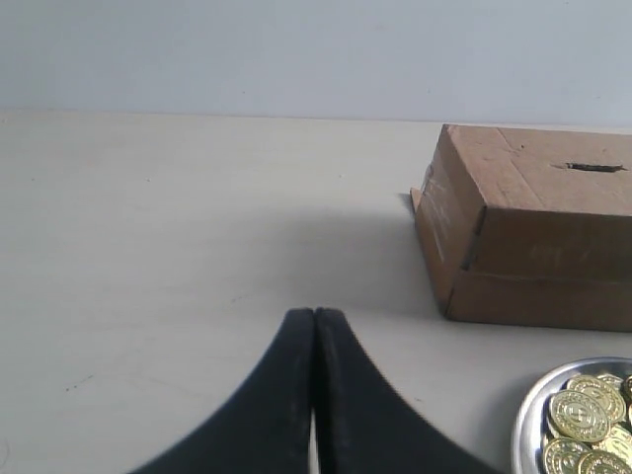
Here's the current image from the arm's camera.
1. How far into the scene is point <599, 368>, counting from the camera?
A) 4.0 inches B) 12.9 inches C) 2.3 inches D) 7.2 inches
B)
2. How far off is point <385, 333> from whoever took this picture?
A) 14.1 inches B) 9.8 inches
A)
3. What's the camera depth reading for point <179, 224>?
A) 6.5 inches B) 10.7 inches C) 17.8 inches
C)
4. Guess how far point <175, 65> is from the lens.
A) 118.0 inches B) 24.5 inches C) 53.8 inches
B)
